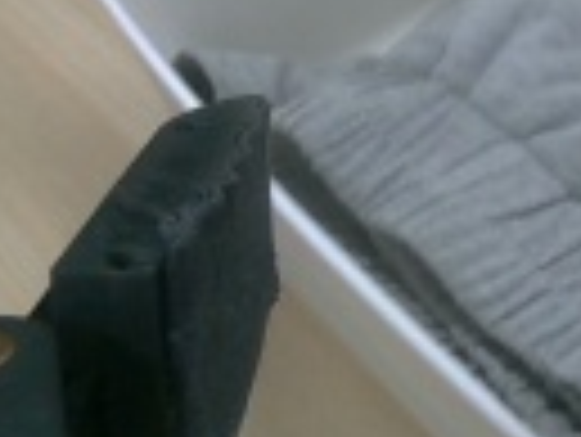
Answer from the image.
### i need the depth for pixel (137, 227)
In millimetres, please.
76 millimetres

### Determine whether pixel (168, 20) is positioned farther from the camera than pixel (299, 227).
Yes

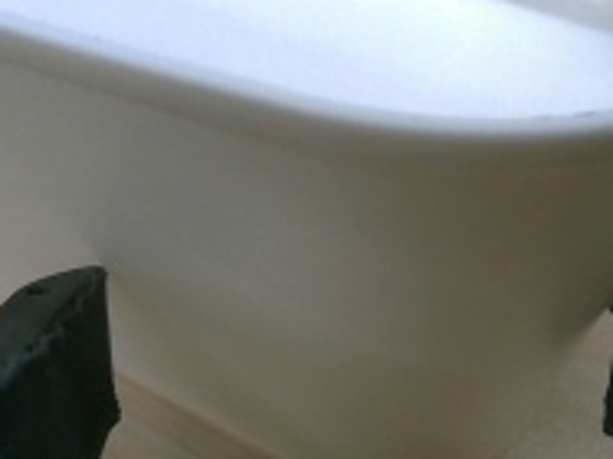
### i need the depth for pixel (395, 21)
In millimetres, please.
216 millimetres

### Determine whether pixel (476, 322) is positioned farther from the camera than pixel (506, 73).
No

